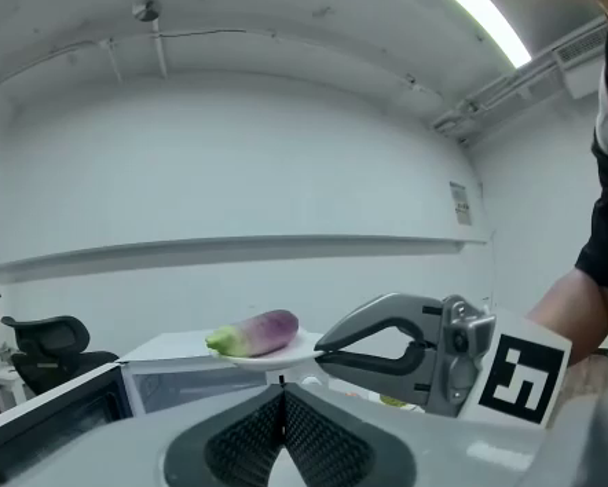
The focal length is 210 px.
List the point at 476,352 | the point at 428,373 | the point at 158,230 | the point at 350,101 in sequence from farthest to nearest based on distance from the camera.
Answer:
the point at 350,101 > the point at 158,230 > the point at 428,373 > the point at 476,352

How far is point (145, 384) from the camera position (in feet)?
1.163

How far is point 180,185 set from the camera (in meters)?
1.311

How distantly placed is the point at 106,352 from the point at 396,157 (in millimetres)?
2649

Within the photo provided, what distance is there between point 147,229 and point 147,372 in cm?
119.4

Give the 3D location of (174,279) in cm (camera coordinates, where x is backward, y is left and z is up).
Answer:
(-128.9, 91.5, -23.2)

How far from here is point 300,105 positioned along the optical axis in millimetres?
1812

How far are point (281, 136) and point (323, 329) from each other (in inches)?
63.43

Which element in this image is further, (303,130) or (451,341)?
(303,130)

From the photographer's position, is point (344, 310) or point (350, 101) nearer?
point (344, 310)

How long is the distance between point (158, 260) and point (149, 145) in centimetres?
87.7

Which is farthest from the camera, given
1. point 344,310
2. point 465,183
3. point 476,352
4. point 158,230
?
point 465,183

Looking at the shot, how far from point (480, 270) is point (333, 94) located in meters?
2.956

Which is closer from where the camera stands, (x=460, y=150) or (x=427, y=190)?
(x=427, y=190)

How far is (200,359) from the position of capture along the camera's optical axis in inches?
12.83

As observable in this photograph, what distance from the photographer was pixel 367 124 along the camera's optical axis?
205.5 cm

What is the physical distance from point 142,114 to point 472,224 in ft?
12.269

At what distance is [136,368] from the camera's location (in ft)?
0.937

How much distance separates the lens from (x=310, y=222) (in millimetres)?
1575

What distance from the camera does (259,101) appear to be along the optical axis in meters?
1.678

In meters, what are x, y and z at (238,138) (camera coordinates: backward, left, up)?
(-1.533, 0.488, 0.832)

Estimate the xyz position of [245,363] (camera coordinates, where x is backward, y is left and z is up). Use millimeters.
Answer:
(-141, 46, -94)

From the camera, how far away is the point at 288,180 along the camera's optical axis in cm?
158.8
